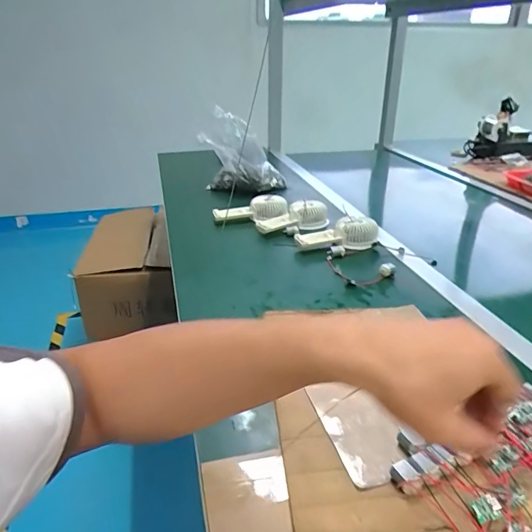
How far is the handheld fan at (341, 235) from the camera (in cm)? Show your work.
Edge pixels: (294, 235), (378, 235)
Physical span ≈ 15.9 cm
Span in pixels = 378 - 294 = 84 px
Focal length ≈ 440 px
Distance from the camera = focal length × physical span / span in pixels = 440 × 15.9 / 84 = 83.3 cm
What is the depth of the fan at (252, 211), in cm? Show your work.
Edge pixels: (213, 220), (286, 200)
Physical span ≈ 16.5 cm
Span in pixels = √((286 - 213)² + (220 - 200)²) = 76 px
Distance from the camera = focal length × physical span / span in pixels = 440 × 16.5 / 76 = 95.5 cm
